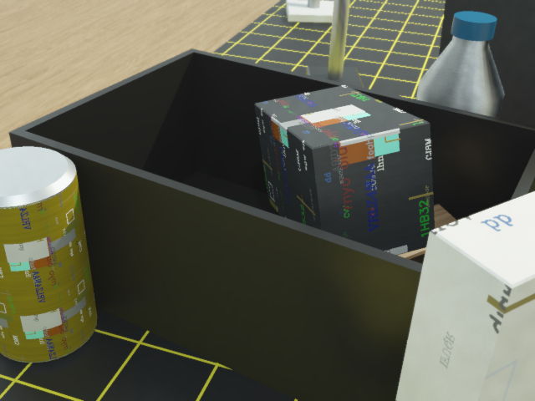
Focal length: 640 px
**Question:** Taking the point at (310, 212) as the reference, how far behind it is the point at (223, 182) in depth?
Options: 19 in | 41 in | 9 in | 90 in
**Answer:** 9 in

**Question:** What's the camera's distance to the point at (315, 352)?
Options: 63 in | 14 in | 30 in | 135 in
**Answer:** 14 in

**Question:** Which is more close to camera, the point at (56, 201) or the point at (445, 11)?
Options: the point at (445, 11) | the point at (56, 201)
**Answer:** the point at (56, 201)

**Question:** Of the point at (422, 312) and the point at (226, 220), which sits deeper in the scene?
Options: the point at (422, 312) | the point at (226, 220)
**Answer:** the point at (226, 220)

**Question:** the depth at the box near (349, 167)?
Options: 7 in | 14 in
**Answer:** 14 in

**Question:** Estimate depth: the can near (43, 257).
Options: 28 in | 14 in
**Answer:** 14 in

**Question:** If you stretched a string from the box near (349, 167) straight to the can near (43, 257), how long would it be?
Options: 2 in | 13 in | 4 in | 7 in
**Answer:** 7 in

